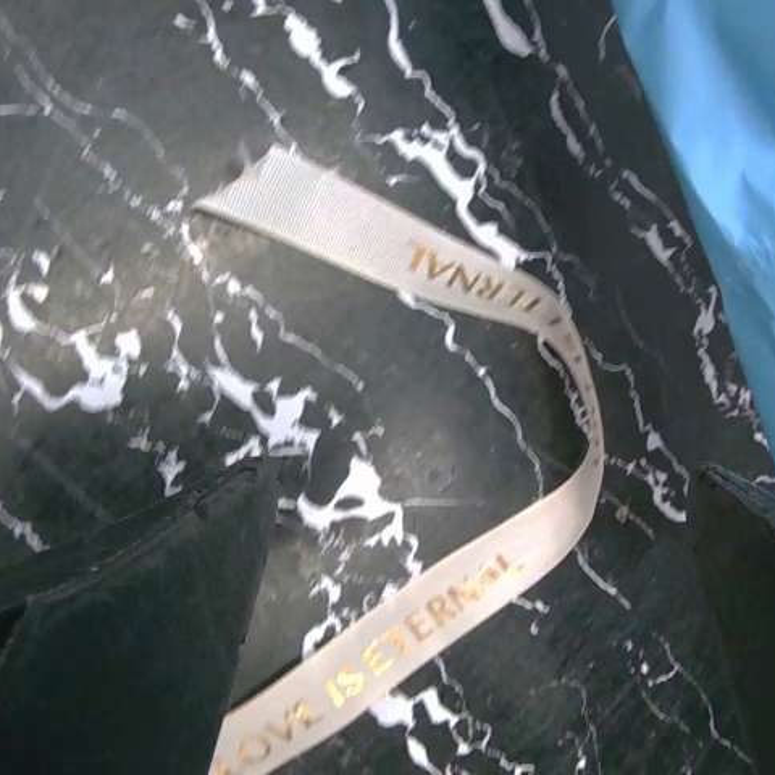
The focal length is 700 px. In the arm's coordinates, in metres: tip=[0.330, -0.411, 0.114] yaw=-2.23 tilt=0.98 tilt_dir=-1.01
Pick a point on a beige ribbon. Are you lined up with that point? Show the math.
Beige ribbon: pixel (289, 201)
Going straight down, the gripper lands at: (357, 452)
Offset right in the picture ≈ -0.023 m
Offset up in the picture ≈ 0.079 m
Picture right, in the arm's axes = (cos(yaw), sin(yaw)) = (cos(-2.23), sin(-2.23)) = (-0.612, -0.790)
Picture up, in the arm's axes = (-sin(yaw), cos(yaw)) = (0.790, -0.612)
Move = offset right × picture right + offset up × picture up = -0.023 × (-0.612, -0.790) + 0.079 × (0.790, -0.612) = (0.076, -0.030) m
Goal = tip + move = (0.330, -0.411) + (0.076, -0.030) = (0.406, -0.441) m
Distance to move = √(0.076² + (-0.030)²) = 0.082 m
Lined up (within 0.02 m)? 0.082 ≥ 0.02, so no
